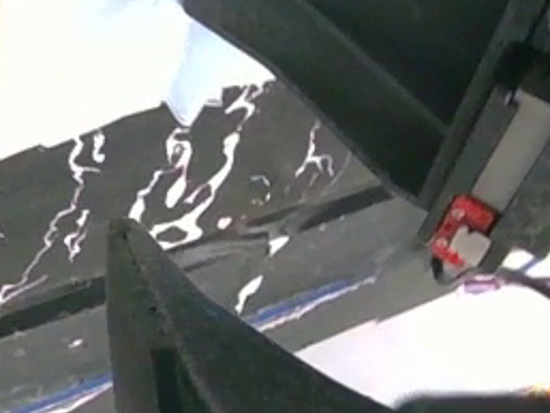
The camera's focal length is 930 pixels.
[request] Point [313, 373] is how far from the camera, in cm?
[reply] about 8.9 cm
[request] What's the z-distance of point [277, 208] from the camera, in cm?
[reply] about 38.3 cm
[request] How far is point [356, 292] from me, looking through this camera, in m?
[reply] about 0.512 m
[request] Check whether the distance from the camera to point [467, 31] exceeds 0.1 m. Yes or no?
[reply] yes
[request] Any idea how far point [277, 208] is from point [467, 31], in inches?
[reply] about 7.7 in
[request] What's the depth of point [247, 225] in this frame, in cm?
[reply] about 38.2 cm
